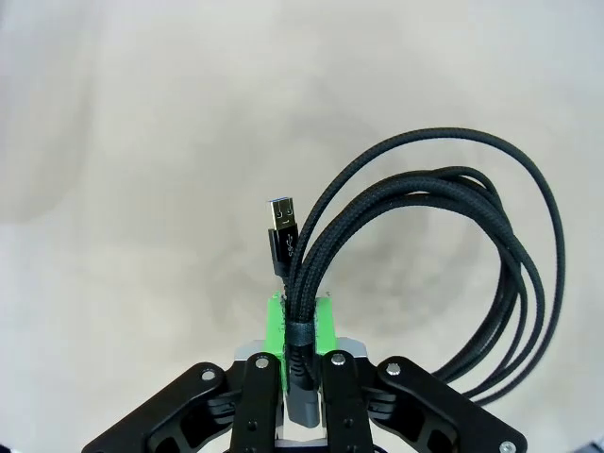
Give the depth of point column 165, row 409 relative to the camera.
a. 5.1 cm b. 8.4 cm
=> b.
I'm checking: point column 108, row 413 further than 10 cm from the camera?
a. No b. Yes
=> b.
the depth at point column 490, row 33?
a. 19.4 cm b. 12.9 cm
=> a.
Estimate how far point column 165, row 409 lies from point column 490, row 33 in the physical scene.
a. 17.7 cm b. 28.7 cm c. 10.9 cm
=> b.
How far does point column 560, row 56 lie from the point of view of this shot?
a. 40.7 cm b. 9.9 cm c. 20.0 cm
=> c.
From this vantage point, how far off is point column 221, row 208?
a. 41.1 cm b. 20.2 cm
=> b.
